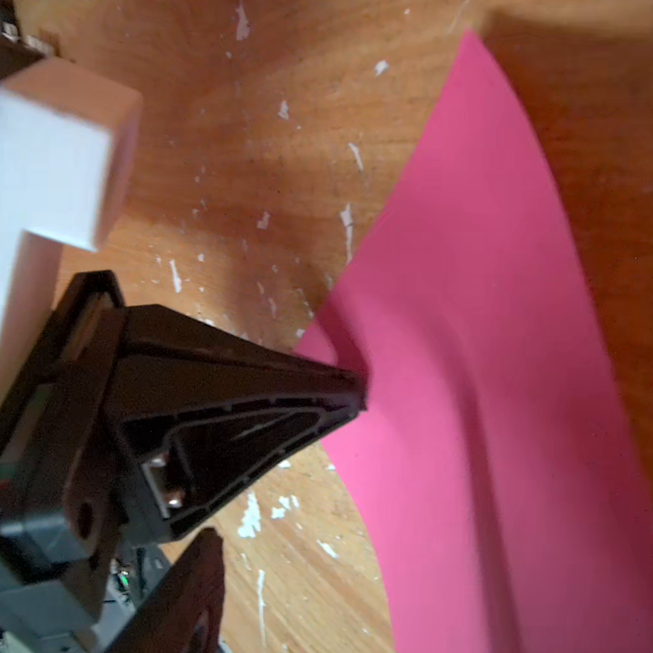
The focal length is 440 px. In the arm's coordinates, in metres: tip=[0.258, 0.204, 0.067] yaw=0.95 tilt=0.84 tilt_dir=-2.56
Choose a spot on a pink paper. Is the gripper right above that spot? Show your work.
Pink paper: pixel (486, 462)
Spot straight below the gripper: (466, 465)
Error right in the image ≈ 0.006 m
Error up in the image ≈ 0.003 m
Image right, in the arm's axes = (cos(yaw), sin(yaw)) = (cos(0.95), sin(0.95)) = (0.582, 0.813)
Image up, in the arm's axes = (-sin(yaw), cos(yaw)) = (-0.813, 0.582)
Move = error right × image right + error up × image up = 0.006 × (0.582, 0.813) + 0.003 × (-0.813, 0.582) = (0.001, 0.007) m
Target = tip + move = (0.258, 0.204) + (0.001, 0.007) = (0.259, 0.211) m
Length of the move = √(0.001² + 0.007²) = 0.007 m
Lined up (within 0.02 m)? 0.007 < 0.02, so yes
